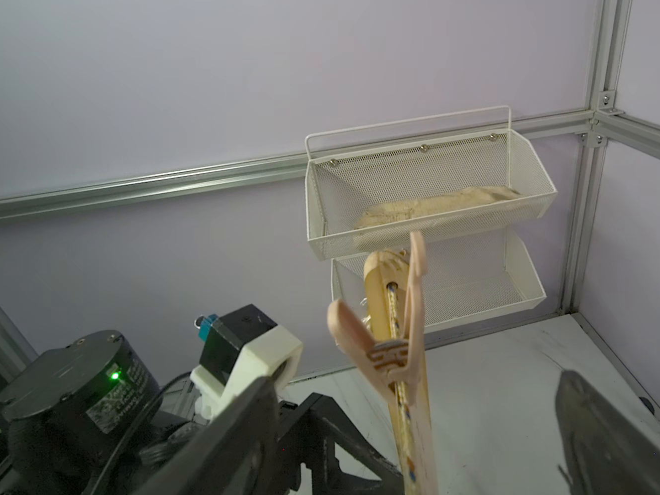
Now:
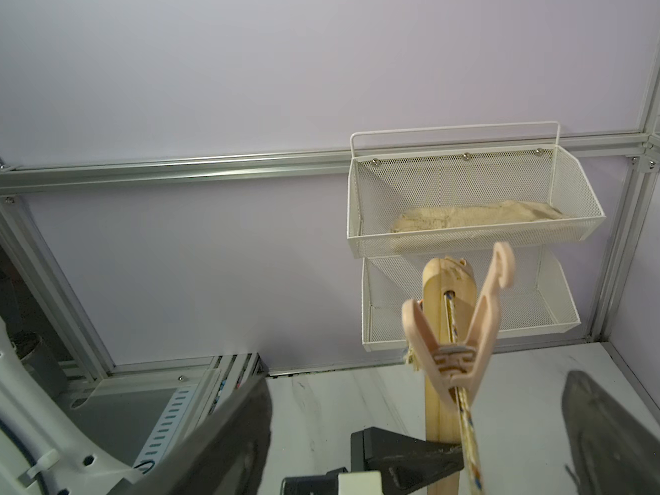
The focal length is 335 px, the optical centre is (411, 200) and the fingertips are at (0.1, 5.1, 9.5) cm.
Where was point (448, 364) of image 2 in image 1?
[385, 359]
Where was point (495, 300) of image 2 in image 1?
[417, 289]
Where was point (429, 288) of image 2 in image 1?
[369, 282]
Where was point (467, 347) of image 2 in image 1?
[403, 340]
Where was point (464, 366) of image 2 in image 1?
[401, 359]
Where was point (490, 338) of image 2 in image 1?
[415, 329]
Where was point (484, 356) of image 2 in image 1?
[415, 348]
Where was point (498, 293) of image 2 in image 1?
[419, 281]
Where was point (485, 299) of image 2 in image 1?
[409, 289]
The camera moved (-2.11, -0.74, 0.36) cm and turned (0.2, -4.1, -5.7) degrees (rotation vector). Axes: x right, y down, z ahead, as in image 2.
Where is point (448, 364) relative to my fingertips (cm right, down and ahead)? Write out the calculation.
Match in image 1: (385, 359)
Lens distortion: small
With the camera's turn undone = (385, 359) rotated by (-0.2, 4.1, 5.7) degrees = (393, 358)
Parallax in x = 393 - 448 = -55 px
Pixels from centre = 393 - 411 = -18 px
Depth = (focal length · move right - pixels from centre · move ahead) / parallax = (335 · (-2.11) - (-18) · 0.36) / (-55) = (-706.85 - (-6.48)) / (-55) = -700.37 / (-55) = 12.7 cm
Right of the camera ≈ 1.4 cm
Down from the camera ≈ 5.8 cm
From the fingertips = (right, down, depth) - fingertips = (1.4, 5.8, 12.7) - (0.1, 5.1, 9.5) = (1.3, 0.7, 3.2) cm
Between the fingers? no
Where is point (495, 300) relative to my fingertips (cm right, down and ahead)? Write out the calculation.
Match in image 1: (417, 289)
Lens distortion: small
With the camera's turn undone = (417, 289) rotated by (-0.2, 4.1, 5.7) degrees = (432, 292)
Parallax in x = 432 - 495 = -63 px
Pixels from centre = 432 - 411 = 21 px
Depth = (focal length · move right - pixels from centre · move ahead) / parallax = (335 · (-2.11) - 21 · 0.36) / (-63) = (-706.85 - 7.56) / (-63) = -714.41 / (-63) = 11.3 cm
Right of the camera ≈ 2.8 cm
Down from the camera ≈ 3.1 cm
From the fingertips = (right, down, depth) - fingertips = (2.8, 3.1, 11.3) - (0.1, 5.1, 9.5) = (2.7, -2.0, 1.8) cm
Between the fingers? no
